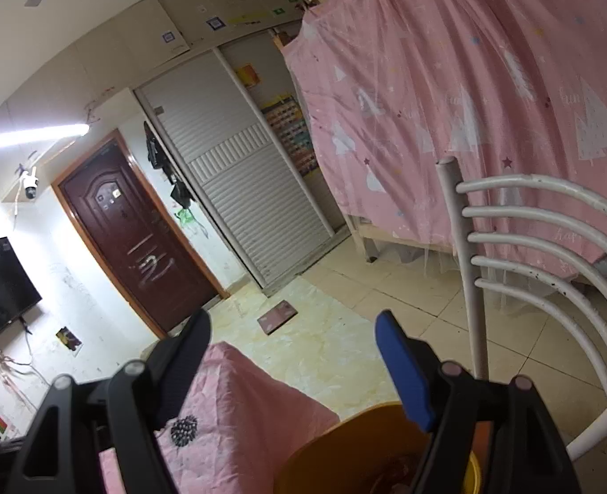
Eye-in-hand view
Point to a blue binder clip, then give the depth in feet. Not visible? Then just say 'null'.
null
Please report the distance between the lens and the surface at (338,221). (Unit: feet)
7.8 ft
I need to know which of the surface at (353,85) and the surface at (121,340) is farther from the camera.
the surface at (121,340)
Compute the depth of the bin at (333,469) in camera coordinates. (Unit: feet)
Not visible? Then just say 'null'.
1.0 ft
